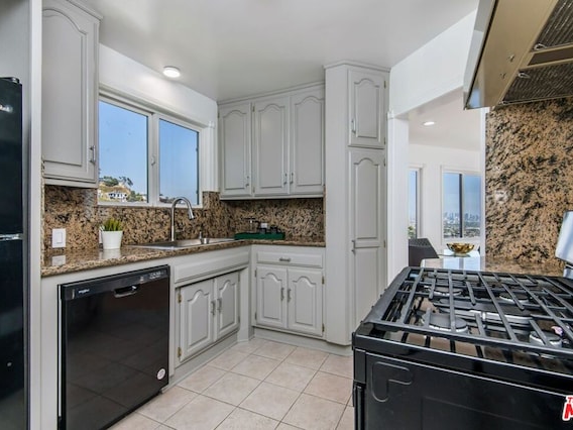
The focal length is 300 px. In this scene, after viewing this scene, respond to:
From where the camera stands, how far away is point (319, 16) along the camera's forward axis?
188 centimetres

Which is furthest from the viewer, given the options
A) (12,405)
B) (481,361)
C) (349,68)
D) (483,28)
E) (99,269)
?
(349,68)

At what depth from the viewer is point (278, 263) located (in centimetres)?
276

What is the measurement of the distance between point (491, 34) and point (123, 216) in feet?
8.03

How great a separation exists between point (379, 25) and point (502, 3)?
1540 mm

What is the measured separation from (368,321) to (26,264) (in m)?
1.44

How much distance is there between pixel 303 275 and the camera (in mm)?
2657

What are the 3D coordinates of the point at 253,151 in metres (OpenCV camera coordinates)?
(-0.34, -0.66, 3.11)

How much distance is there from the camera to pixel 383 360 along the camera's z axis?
568 millimetres

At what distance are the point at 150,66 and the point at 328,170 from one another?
1.71 metres

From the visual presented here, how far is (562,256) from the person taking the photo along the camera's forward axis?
1.12 meters

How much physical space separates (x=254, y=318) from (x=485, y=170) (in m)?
2.22

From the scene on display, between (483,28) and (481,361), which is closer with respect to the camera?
(481,361)

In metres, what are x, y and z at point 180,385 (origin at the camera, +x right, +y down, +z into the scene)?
(-0.73, 1.17, 2.06)

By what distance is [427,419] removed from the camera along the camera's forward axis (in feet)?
1.75

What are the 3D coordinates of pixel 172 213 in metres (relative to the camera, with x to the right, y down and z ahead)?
(-1.03, -0.01, 2.69)

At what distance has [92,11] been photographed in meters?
1.78

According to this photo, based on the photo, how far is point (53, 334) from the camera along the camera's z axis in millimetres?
1377

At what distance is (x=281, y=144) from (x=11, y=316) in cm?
234

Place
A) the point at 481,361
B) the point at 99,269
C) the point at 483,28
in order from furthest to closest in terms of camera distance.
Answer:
the point at 99,269
the point at 483,28
the point at 481,361

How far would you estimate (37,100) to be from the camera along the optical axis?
1348mm

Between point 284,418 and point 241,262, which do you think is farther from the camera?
point 241,262

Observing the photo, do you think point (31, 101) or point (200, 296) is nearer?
point (31, 101)
